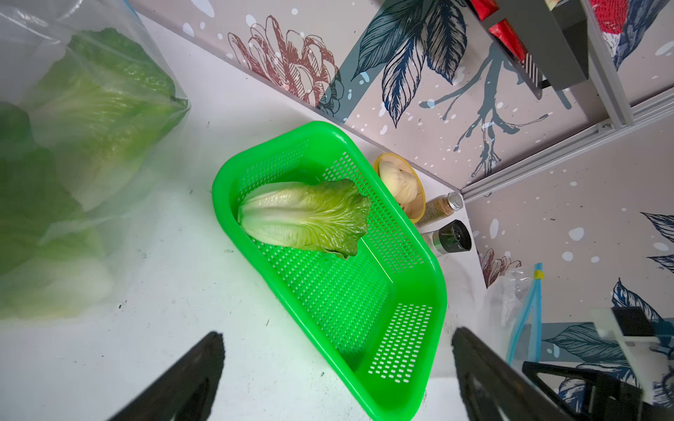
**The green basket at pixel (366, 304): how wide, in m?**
0.374 m

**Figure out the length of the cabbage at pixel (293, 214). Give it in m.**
0.173 m

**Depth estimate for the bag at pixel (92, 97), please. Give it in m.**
0.212 m

